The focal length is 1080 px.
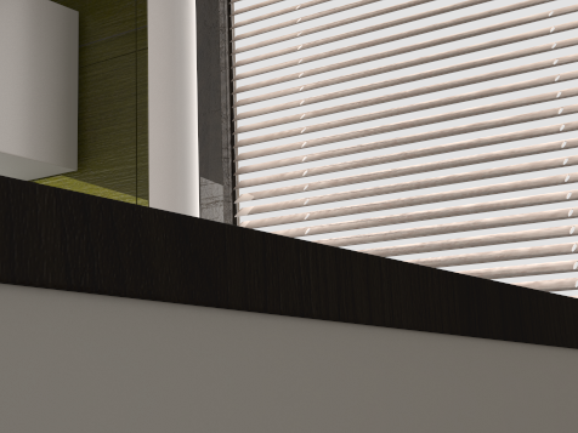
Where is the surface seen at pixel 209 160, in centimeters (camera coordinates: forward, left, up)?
(269, 20, 14)

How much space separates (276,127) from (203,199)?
898 centimetres

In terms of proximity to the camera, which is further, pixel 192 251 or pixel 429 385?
pixel 429 385

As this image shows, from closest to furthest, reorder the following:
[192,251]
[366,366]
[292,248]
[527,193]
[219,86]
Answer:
[192,251] → [292,248] → [366,366] → [219,86] → [527,193]

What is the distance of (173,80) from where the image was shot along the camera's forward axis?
2720 millimetres

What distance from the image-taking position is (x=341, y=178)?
2.53 meters

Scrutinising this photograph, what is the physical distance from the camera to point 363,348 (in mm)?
811

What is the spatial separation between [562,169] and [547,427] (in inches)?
465

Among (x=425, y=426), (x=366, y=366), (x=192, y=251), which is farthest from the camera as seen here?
(x=425, y=426)

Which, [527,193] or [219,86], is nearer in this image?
[219,86]

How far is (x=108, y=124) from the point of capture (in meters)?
2.69

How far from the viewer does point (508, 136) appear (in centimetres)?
231

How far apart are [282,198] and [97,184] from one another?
29.0 ft

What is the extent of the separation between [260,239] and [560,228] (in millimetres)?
1626

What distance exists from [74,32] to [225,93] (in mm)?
437

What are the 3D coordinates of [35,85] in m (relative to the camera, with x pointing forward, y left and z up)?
(2.62, 0.63, 0.33)

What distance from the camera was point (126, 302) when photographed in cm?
60

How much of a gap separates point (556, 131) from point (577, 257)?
34.4 feet

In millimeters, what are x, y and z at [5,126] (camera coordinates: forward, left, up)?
(2511, 676, 214)

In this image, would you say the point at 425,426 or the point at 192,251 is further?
the point at 425,426

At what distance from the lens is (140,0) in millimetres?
2683

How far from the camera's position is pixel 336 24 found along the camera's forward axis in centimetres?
258

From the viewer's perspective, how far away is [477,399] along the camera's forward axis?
963 mm
